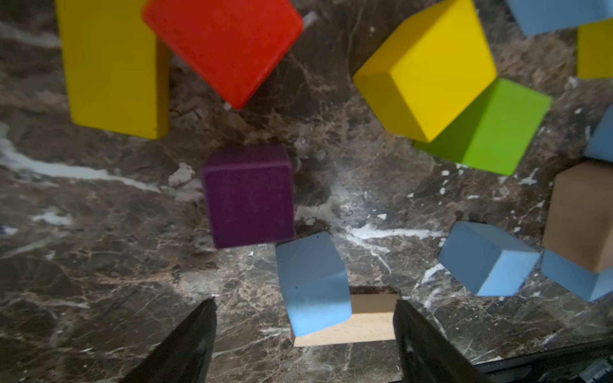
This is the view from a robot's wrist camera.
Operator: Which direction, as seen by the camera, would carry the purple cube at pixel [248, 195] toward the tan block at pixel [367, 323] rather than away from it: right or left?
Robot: Right
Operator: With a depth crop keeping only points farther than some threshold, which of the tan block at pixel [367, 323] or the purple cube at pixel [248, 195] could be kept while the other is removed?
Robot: The tan block
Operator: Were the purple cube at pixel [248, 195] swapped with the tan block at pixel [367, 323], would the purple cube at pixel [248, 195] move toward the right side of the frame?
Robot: Yes
